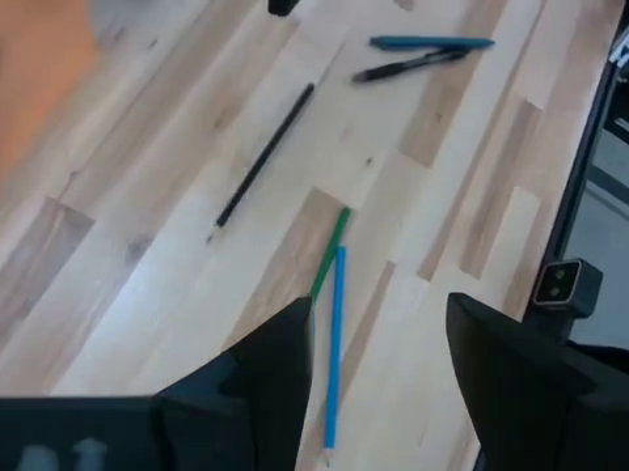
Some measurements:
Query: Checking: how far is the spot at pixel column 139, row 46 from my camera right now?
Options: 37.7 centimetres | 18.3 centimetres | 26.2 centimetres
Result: 37.7 centimetres
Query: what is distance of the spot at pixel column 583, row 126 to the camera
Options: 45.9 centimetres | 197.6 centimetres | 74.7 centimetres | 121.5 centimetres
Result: 45.9 centimetres
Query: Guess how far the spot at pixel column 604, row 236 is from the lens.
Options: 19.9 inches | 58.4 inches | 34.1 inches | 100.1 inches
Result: 58.4 inches
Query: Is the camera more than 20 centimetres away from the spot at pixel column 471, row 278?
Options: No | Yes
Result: Yes
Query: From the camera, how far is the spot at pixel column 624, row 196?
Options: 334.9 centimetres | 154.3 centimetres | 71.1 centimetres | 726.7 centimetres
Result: 154.3 centimetres
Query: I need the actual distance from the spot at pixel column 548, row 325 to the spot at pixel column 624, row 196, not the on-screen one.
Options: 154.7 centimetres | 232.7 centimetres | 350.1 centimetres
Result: 154.7 centimetres
